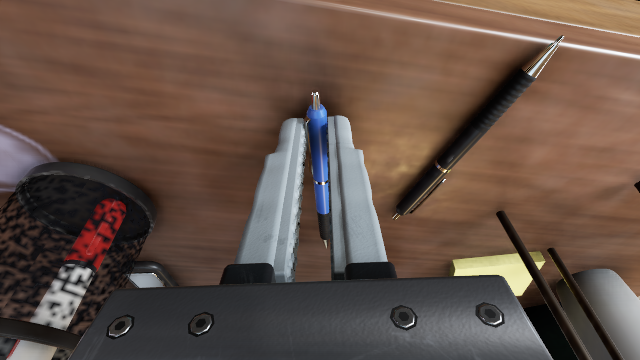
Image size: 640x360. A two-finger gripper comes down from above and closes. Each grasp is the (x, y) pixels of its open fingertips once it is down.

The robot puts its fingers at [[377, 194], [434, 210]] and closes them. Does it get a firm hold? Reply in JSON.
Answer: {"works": false, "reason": "off_balance"}

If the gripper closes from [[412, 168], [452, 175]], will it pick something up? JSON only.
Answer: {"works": true}

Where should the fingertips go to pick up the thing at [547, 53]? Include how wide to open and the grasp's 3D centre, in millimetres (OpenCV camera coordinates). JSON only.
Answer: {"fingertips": [[431, 139], [475, 153]], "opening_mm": 31, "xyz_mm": [79, -19, 183]}

